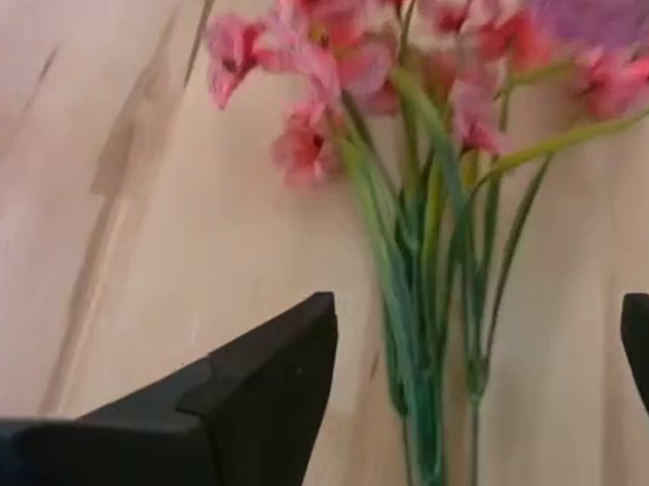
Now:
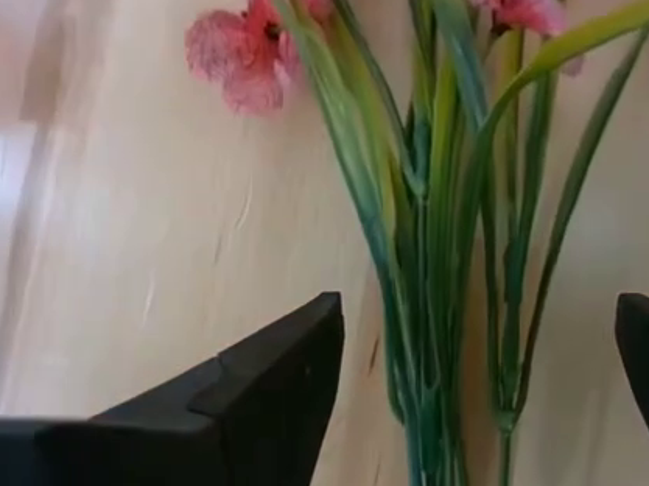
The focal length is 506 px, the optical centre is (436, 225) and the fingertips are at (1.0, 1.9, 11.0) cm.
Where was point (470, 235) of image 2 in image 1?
[452, 273]
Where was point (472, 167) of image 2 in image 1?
[456, 227]
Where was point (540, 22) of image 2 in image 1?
[493, 147]
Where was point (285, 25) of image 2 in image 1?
[325, 138]
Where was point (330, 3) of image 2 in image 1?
[354, 128]
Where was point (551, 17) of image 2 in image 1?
[499, 145]
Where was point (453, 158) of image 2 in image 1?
[440, 223]
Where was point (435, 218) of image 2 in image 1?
[426, 265]
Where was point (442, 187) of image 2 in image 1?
[434, 241]
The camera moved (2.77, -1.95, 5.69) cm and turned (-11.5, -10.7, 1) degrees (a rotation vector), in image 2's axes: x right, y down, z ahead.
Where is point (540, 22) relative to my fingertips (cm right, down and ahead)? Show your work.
Same point in image 1: (493, 147)
Lens distortion: small
Without the rotation = (493, 147) rotated by (11.5, 10.7, -1) degrees = (596, 30)
Shift in x = 596 - 540 = 56 px
Pixels from centre = 596 - 436 = 160 px
Depth = (focal length * move right - pixels from centre * move ahead) / shift = (506 * 2.77 - 160 * 5.69) / 56 = (1401.62 - 910.4) / 56 = 491.22 / 56 = 8.8 cm
Right of the camera = (x - centre x) * depth / focal length = (540 - 436) * 8.8 / 506 = 1.8 cm
Down from the camera = (y - centre y) * depth / focal length = (22 - 225) * 8.8 / 506 = -3.5 cm
Offset = (right, down, depth) - fingertips = (1.8, -3.5, 8.8) - (1.0, 1.9, 11.0) = (0.8, -5.4, -2.2) cm
Would the fingertips close on that exact spot? no
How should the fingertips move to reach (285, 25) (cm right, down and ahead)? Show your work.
Same point in image 1: (325, 138)
Lens distortion: small
Without the rotation = (325, 138) rotated by (11.5, 10.7, -1) degrees = (416, 33)
Shift in x = 416 - 285 = 131 px
Pixels from centre = 416 - 436 = -20 px
Depth = (focal length * move right - pixels from centre * move ahead) / shift = (506 * 2.77 - (-20) * 5.69) / 131 = (1401.62 - (-113.8)) / 131 = 1515.42 / 131 = 11.6 cm
Right of the camera = (x - centre x) * depth / focal length = (285 - 436) * 11.6 / 506 = -3.5 cm
Down from the camera = (y - centre y) * depth / focal length = (25 - 225) * 11.6 / 506 = -4.6 cm
Offset = (right, down, depth) - fingertips = (-3.5, -4.6, 11.6) - (1.0, 1.9, 11.0) = (-4.5, -6.5, 0.6) cm
Would the fingertips close on that exact spot? no
